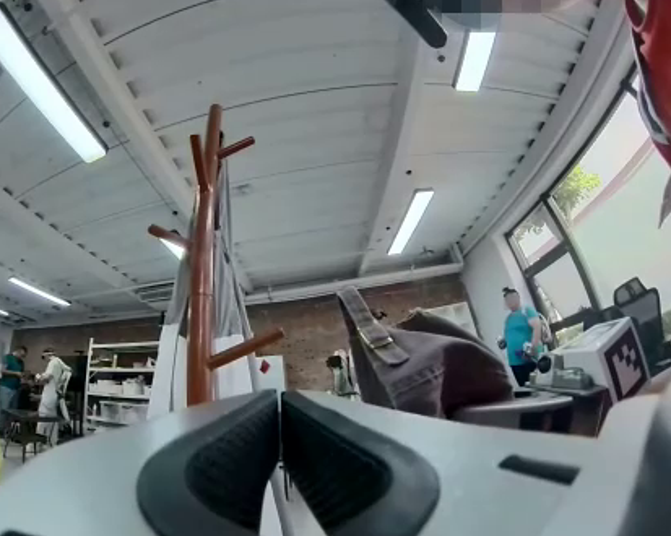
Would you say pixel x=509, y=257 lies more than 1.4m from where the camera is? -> yes
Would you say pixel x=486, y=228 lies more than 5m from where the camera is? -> no
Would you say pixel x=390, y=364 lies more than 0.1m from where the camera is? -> yes
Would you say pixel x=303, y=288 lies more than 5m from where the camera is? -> no
